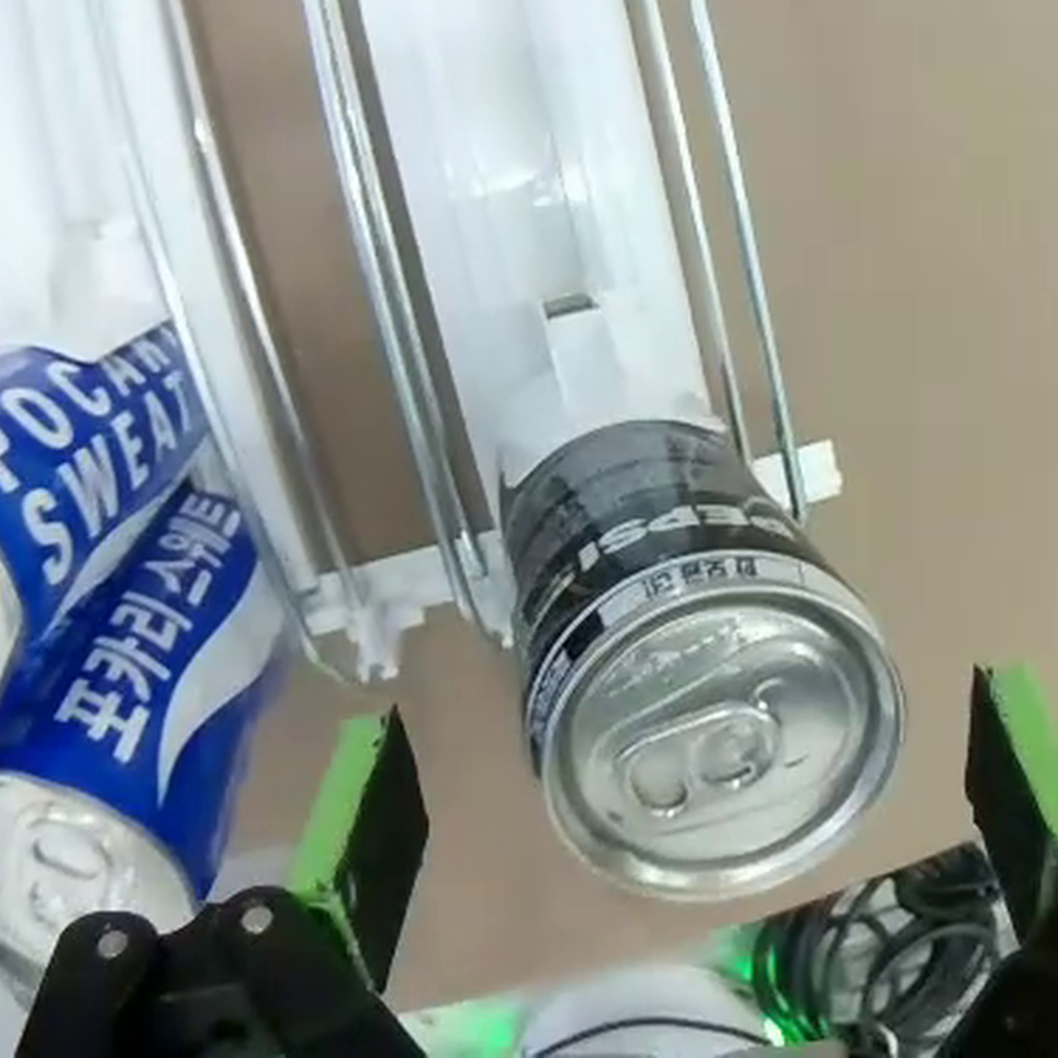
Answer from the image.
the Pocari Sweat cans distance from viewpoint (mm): 126
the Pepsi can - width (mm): 50
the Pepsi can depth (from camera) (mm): 136
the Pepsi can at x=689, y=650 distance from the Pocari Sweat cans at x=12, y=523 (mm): 99
